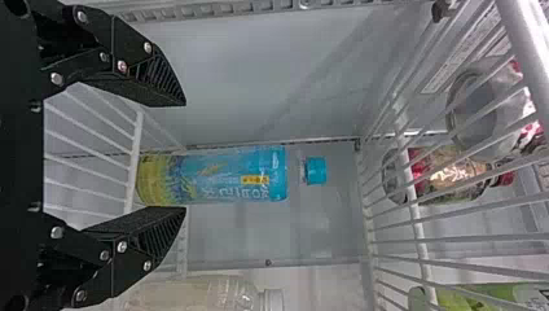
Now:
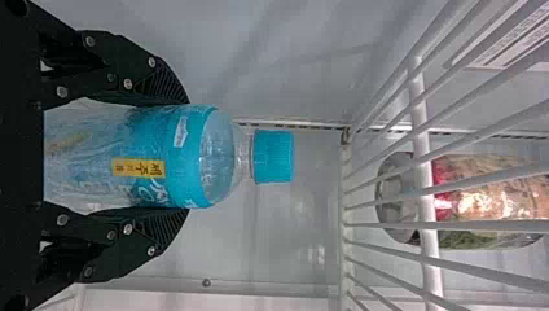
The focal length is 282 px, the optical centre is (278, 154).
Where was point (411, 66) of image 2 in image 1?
[391, 99]
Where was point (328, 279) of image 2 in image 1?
[358, 251]
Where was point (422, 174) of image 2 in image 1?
[403, 158]
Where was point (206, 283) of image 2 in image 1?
[268, 262]
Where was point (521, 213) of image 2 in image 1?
[466, 175]
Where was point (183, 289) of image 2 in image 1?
[252, 267]
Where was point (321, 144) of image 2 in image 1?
[340, 153]
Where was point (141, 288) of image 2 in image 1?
[222, 270]
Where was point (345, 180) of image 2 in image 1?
[360, 176]
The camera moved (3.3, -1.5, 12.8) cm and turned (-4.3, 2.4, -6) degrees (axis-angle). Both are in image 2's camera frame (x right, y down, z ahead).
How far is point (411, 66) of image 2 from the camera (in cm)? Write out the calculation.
In image 1: (391, 99)
Lens distortion: small
Without the rotation = (391, 99) rotated by (4.3, -2.4, 6) degrees = (385, 89)
Parallax in x = 385 - 411 = -26 px
Pixels from centre = 385 - 278 = 107 px
Depth = (focal length * move right - pixels from centre * move ahead) / parallax = (282 * 3.3 - 107 * 12.8) / (-26) = (930.6 - 1369.6) / (-26) = -439 / (-26) = 16.9 cm
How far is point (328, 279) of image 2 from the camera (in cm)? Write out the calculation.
In image 1: (358, 251)
Lens distortion: small
Without the rotation = (358, 251) rotated by (4.3, -2.4, 6) degrees = (335, 234)
Parallax in y = 234 - 279 = -45 px
Pixels from centre = 234 - 154 = 80 px
Depth = (focal length * move down - pixels from centre * move ahead) / parallax = (282 * (-1.5) - 80 * 12.8) / (-45) = (-423 - 1024) / (-45) = -1447 / (-45) = 32.2 cm
